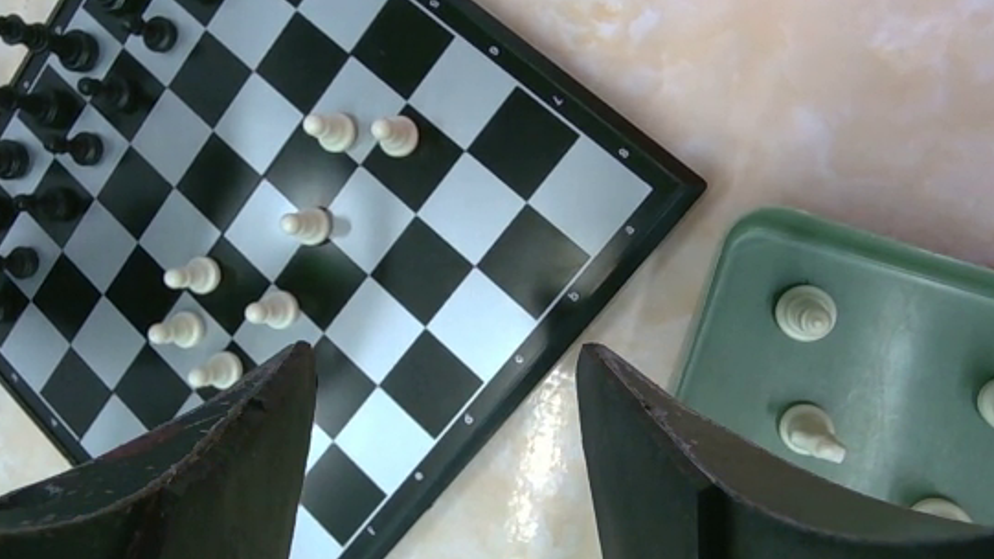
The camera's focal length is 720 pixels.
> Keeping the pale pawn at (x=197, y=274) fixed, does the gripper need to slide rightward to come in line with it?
Nope
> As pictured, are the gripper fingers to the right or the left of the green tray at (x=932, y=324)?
Left
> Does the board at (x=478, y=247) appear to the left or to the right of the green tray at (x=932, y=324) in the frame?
Left
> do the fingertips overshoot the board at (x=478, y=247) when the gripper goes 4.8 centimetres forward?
Nope
